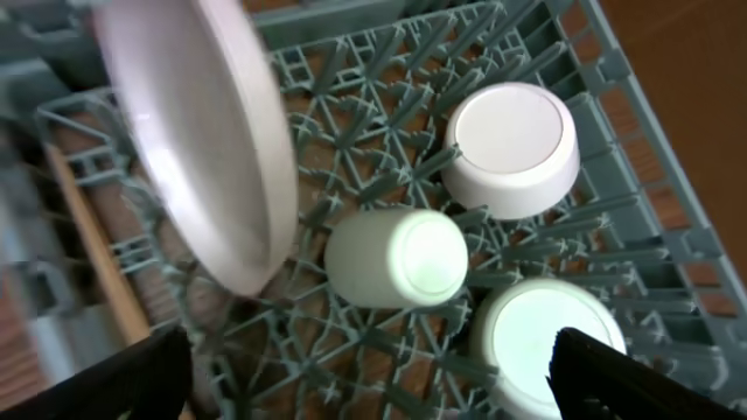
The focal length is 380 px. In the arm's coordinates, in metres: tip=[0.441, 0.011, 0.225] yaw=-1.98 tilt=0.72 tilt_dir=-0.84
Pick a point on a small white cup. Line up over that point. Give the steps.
Small white cup: at (395, 252)
Going straight down, the gripper lands at: (275, 307)
Gap right in the image ~ 0.053 m
Gap up in the image ~ 0.035 m
Image right, in the arm's axes = (cos(yaw), sin(yaw)) = (cos(-1.98), sin(-1.98)) = (-0.398, -0.917)
Image up, in the arm's axes = (-sin(yaw), cos(yaw)) = (0.917, -0.398)
Move = gap right * image right + gap up * image up = 0.053 * (-0.398, -0.917) + 0.035 * (0.917, -0.398) = (0.011, -0.063) m
Goal = tip + move = (0.441, 0.011) + (0.011, -0.063) = (0.452, -0.052) m
Distance to move = sqrt(0.011**2 + (-0.063)**2) = 0.064 m
Lined up before moving (within 0.02 m)? 0.064 >= 0.02, so no
